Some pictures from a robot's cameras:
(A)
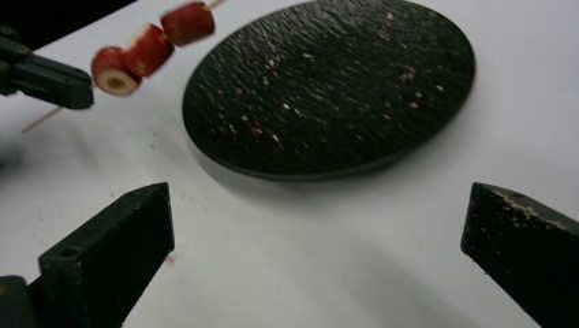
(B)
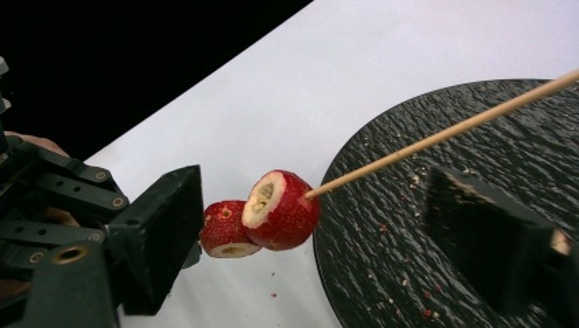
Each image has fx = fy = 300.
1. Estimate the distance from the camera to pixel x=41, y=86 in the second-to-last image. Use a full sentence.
The camera sees pixel x=41, y=86 in the second-to-last image at a depth of 19.6 cm.
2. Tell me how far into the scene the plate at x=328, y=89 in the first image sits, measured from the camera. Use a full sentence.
The distance between the lens and the plate at x=328, y=89 in the first image is 21.9 cm.
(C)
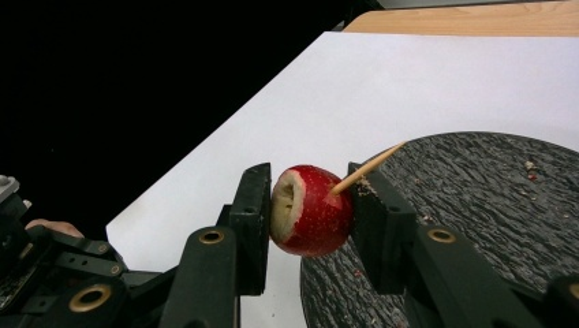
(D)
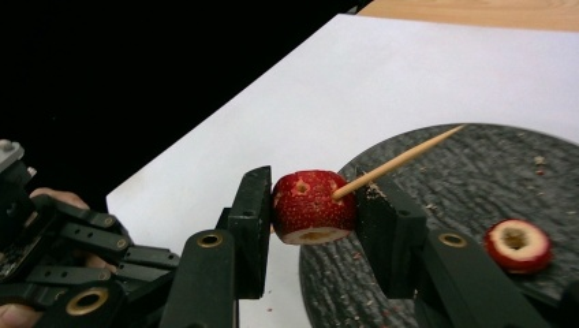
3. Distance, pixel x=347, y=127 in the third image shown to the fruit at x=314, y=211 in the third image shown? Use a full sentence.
The Euclidean distance from pixel x=347, y=127 in the third image shown to the fruit at x=314, y=211 in the third image shown measures 27.4 cm.
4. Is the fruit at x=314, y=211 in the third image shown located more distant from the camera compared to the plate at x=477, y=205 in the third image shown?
no
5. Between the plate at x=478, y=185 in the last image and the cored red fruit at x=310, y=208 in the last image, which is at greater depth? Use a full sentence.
Of the plate at x=478, y=185 in the last image and the cored red fruit at x=310, y=208 in the last image, the more distant from the viewpoint is the plate.
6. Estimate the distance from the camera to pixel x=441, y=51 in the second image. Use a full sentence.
The estimated depth of pixel x=441, y=51 in the second image from the camera is 29.3 cm.
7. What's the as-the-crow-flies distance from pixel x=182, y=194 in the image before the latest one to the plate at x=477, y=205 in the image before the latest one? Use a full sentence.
A string stretched from pixel x=182, y=194 in the image before the latest one to the plate at x=477, y=205 in the image before the latest one would measure 36.4 cm.
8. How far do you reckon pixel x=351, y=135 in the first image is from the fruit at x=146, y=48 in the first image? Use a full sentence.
The direct distance between pixel x=351, y=135 in the first image and the fruit at x=146, y=48 in the first image works out to 13.1 cm.
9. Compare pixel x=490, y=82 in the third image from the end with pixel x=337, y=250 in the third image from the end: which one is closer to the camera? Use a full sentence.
Weighing pixel x=490, y=82 in the third image from the end against pixel x=337, y=250 in the third image from the end for camera distance, the nearer is pixel x=337, y=250 in the third image from the end.
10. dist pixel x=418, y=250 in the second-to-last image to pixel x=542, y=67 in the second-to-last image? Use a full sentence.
The real-world distance between pixel x=418, y=250 in the second-to-last image and pixel x=542, y=67 in the second-to-last image is approximately 30.6 cm.
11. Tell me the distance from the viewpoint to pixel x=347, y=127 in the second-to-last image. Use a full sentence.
Measured from the camera, pixel x=347, y=127 in the second-to-last image is 34.9 cm away.
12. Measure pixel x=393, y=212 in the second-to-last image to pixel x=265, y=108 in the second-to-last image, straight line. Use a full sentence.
From pixel x=393, y=212 in the second-to-last image to pixel x=265, y=108 in the second-to-last image it is 42.3 cm.
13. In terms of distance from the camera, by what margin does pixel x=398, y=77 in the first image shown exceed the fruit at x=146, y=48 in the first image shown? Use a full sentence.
Subtracting the depth of the fruit at x=146, y=48 in the first image shown from that of pixel x=398, y=77 in the first image shown gives 3.5 cm.
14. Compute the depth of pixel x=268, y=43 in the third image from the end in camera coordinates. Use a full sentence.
Pixel x=268, y=43 in the third image from the end lies at roughly 47.2 cm from the camera.
